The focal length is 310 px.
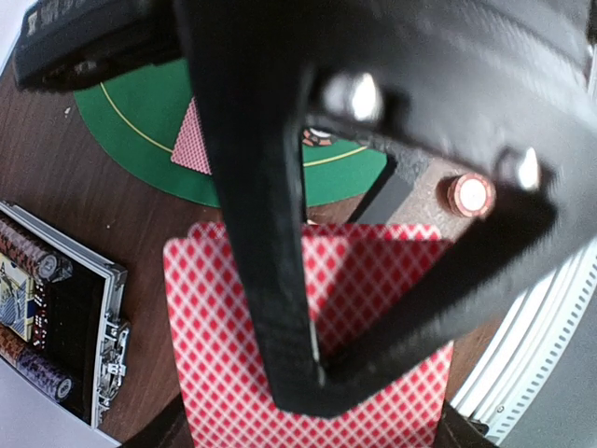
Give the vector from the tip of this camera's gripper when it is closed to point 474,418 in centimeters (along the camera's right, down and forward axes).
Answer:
(20.2, 17.1, 20.5)

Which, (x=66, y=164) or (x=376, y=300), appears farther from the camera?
(x=66, y=164)

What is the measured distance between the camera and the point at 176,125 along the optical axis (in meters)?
0.259

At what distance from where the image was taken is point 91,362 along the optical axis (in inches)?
9.53

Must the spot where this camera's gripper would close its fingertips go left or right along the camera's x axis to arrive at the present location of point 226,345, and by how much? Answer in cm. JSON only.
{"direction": "left", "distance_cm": 1.8}

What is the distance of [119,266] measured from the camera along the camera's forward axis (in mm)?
262

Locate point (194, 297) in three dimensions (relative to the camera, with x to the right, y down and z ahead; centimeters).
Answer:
(-2.4, 1.3, 6.3)

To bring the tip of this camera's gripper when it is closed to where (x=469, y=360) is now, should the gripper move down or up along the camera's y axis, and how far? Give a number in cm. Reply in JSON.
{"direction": "down", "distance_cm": 8.5}

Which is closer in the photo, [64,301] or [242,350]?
[242,350]

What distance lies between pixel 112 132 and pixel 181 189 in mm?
100

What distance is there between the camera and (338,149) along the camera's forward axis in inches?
10.40

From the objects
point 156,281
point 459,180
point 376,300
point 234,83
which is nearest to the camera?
point 234,83

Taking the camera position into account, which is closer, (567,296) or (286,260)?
(286,260)

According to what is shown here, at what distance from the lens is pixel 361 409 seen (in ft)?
0.208

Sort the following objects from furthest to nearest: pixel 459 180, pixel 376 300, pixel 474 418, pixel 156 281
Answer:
pixel 474 418 → pixel 156 281 → pixel 459 180 → pixel 376 300

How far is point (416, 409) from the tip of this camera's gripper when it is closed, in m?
0.041

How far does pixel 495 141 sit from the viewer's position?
0.103 ft

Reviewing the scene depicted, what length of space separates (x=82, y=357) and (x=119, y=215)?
0.174 m

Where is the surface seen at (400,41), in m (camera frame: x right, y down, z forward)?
(0.009, -0.018, 0.025)

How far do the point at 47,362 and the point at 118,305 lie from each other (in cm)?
14.3

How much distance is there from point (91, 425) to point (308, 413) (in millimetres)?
359

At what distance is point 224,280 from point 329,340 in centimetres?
2.5

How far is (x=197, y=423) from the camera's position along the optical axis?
6.5 centimetres

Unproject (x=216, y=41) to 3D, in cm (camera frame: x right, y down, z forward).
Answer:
(-0.9, -1.9, 2.6)

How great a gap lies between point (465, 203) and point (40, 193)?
0.442m

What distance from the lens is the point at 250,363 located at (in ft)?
0.208

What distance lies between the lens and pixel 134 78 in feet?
0.830
